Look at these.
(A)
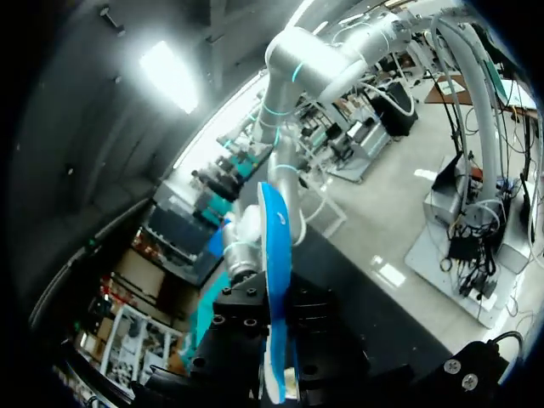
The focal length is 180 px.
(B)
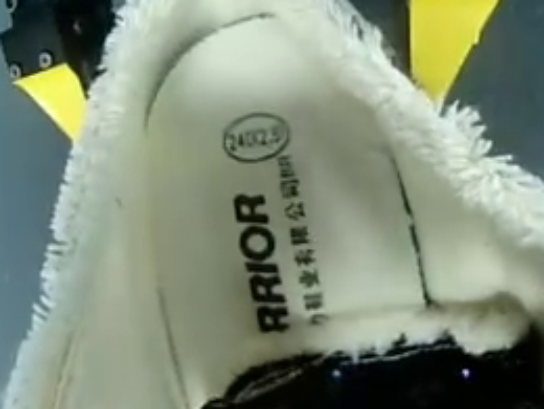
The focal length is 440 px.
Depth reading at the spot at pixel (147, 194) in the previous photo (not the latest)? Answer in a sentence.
Seen from the camera, the spot at pixel (147, 194) in the previous photo (not the latest) lies at a depth of 362.9 cm.
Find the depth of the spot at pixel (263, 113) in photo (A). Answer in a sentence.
The spot at pixel (263, 113) in photo (A) is at a depth of 45.4 cm.
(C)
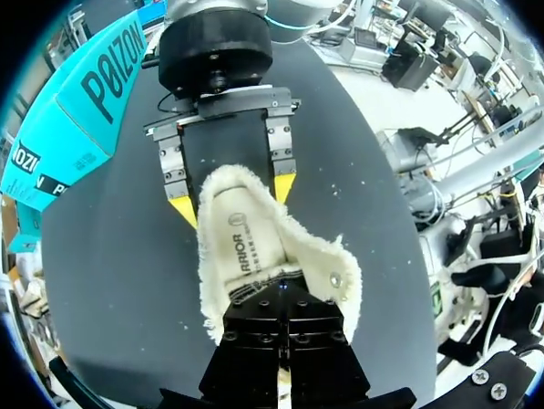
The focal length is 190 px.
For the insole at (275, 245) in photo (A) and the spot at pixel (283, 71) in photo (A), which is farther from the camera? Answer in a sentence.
Comparing how far the insole at (275, 245) in photo (A) and the spot at pixel (283, 71) in photo (A) are from the camera, the farther is the spot at pixel (283, 71) in photo (A).
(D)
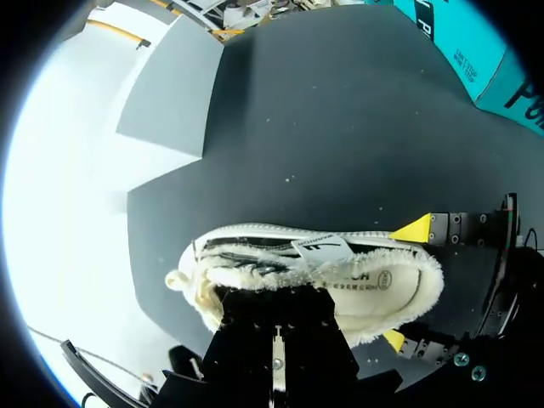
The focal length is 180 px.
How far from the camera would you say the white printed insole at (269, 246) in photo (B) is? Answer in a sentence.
As far as I can tell, the white printed insole at (269, 246) in photo (B) is 10.4 cm from the camera.
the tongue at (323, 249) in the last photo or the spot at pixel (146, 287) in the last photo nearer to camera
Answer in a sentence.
Checking the tongue at (323, 249) in the last photo against the spot at pixel (146, 287) in the last photo, the one with less depth is the tongue at (323, 249) in the last photo.
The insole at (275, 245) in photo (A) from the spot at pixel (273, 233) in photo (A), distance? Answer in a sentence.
The insole at (275, 245) in photo (A) and the spot at pixel (273, 233) in photo (A) are 0.7 cm apart.
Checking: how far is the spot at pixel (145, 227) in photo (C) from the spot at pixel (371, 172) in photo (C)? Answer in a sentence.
The direct distance between the spot at pixel (145, 227) in photo (C) and the spot at pixel (371, 172) in photo (C) works out to 29.5 cm.
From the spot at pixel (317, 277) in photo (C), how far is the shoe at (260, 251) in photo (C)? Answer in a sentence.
distance from the spot at pixel (317, 277) in photo (C) to the shoe at (260, 251) in photo (C) is roughly 6.2 cm
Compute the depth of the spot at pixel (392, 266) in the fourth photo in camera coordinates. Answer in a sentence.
The distance from the camera to the spot at pixel (392, 266) in the fourth photo is 11.6 cm.
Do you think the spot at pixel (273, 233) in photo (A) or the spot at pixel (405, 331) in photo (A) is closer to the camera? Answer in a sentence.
Depth-wise, of the spot at pixel (273, 233) in photo (A) and the spot at pixel (405, 331) in photo (A), the nearer is the spot at pixel (273, 233) in photo (A).
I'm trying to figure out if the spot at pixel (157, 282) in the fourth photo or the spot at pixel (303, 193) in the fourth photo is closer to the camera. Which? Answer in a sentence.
The spot at pixel (157, 282) in the fourth photo and the spot at pixel (303, 193) in the fourth photo differ in depth, and the closer of them is the spot at pixel (303, 193) in the fourth photo.
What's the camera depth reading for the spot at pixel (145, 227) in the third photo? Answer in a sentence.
The estimated depth of the spot at pixel (145, 227) in the third photo from the camera is 18.7 cm.
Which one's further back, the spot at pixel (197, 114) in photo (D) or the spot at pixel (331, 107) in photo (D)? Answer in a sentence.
Ranking the spot at pixel (197, 114) in photo (D) and the spot at pixel (331, 107) in photo (D) by depth, the farther comes out as the spot at pixel (197, 114) in photo (D).
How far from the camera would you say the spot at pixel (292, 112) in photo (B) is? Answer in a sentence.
The distance from the camera to the spot at pixel (292, 112) in photo (B) comes out to 10.4 cm.
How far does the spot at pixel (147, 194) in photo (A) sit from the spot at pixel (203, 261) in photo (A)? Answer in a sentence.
The actual distance between the spot at pixel (203, 261) in photo (A) and the spot at pixel (147, 194) in photo (A) is close to 310.0 cm.
